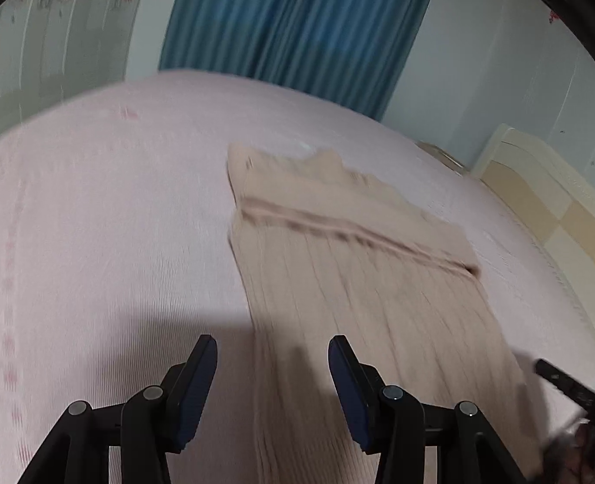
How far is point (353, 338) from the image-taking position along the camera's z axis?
0.585 ft

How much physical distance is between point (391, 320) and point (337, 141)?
0.550 m

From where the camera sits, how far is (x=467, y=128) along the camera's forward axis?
1.915 meters

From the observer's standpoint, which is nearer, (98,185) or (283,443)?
(283,443)

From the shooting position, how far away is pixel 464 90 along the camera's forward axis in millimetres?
1792

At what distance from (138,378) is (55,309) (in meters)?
0.078

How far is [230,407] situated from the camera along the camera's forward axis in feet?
0.402

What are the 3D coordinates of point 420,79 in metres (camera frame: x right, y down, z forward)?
(1.070, -1.397, 1.810)

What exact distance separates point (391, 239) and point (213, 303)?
225mm

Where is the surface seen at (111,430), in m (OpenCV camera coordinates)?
(-0.050, 0.050, 0.046)

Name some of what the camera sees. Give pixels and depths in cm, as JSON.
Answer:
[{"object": "beige ribbed knit garment", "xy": [347, 267], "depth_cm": 24.0}, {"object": "pink bed", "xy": [82, 232], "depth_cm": 17.2}]

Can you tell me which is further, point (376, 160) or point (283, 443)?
point (376, 160)

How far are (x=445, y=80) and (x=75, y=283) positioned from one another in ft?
8.657

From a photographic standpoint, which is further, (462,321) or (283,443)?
(462,321)

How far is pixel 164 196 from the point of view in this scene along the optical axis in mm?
246

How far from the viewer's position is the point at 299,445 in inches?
4.47

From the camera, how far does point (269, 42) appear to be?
1620 millimetres

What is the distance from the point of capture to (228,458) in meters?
0.100
